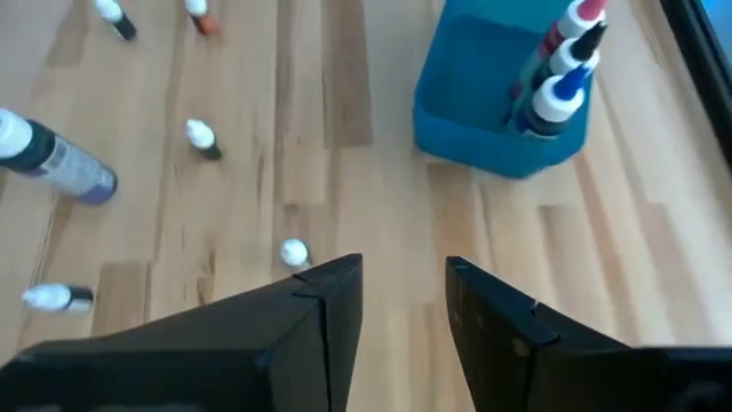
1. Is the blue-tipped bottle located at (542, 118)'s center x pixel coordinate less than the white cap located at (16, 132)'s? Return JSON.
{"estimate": "no"}
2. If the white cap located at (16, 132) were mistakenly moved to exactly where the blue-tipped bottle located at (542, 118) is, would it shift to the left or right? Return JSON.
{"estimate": "right"}
